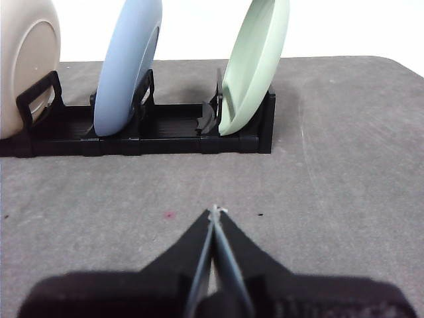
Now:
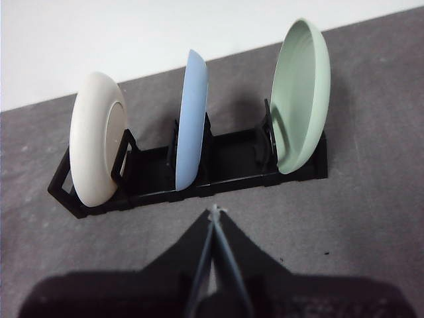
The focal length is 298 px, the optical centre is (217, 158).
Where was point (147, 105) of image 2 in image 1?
[89, 79]
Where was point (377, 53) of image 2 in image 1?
[326, 77]
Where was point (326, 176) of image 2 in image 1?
[270, 152]
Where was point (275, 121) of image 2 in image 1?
[224, 100]
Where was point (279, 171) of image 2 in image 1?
[220, 133]
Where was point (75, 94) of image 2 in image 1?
hidden
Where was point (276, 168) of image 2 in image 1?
[217, 132]
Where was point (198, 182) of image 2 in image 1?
[125, 135]
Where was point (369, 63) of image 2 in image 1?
[319, 81]
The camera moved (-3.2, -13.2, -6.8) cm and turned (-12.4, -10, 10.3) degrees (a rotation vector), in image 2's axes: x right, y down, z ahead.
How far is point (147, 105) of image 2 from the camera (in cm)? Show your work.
Match in image 1: (89, 79)
Lens distortion: small
With the camera's turn undone = (89, 79) rotated by (12.4, 10, -10.3) degrees = (122, 33)
Shift in y = 33 − 105 = -72 px
Pixels from centre = 33 − 158 = -125 px
Depth = (focal length × move down − pixels from centre × move ahead) / shift = (298 × (-13.2) − (-125) × (-6.8)) / (-72) = (-3933.6 − 850) / (-72) = -4783.6 / (-72) = 66.4 cm
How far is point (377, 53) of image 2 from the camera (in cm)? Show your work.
Match in image 1: (326, 77)
Lens distortion: small
With the camera's turn undone = (326, 77) rotated by (12.4, 10, -10.3) degrees = (378, -36)
Shift in y = -36 − 53 = -89 px
Pixels from centre = -36 − 158 = -194 px
Depth = (focal length × move down − pixels from centre × move ahead) / shift = (298 × (-13.2) − (-194) × (-6.8)) / (-89) = (-3933.6 − 1319.2) / (-89) = -5252.8 / (-89) = 59.0 cm
